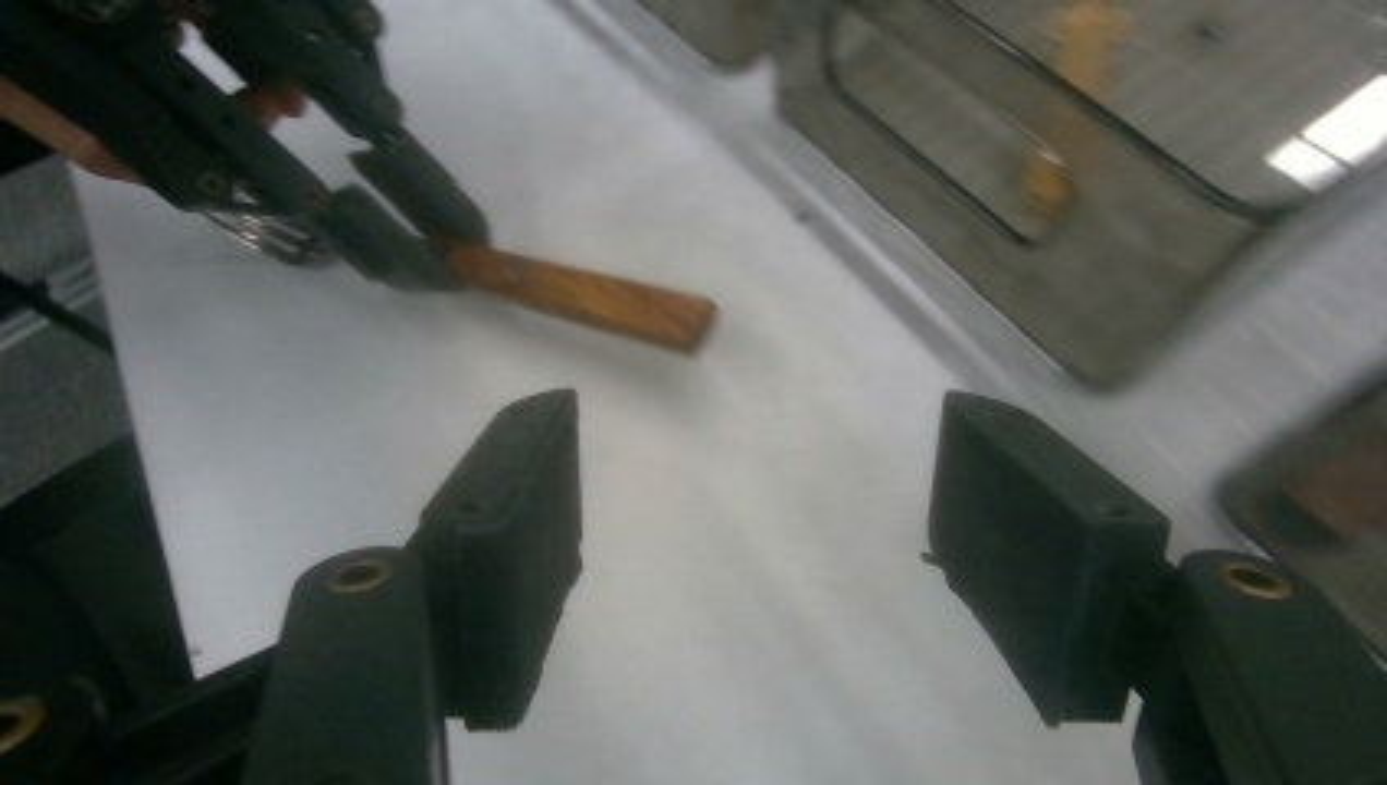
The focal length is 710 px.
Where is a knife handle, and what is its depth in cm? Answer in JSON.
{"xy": [652, 315], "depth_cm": 19.1}
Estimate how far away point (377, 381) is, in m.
0.226
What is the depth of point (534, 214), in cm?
24.8
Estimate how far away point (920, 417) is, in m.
0.196
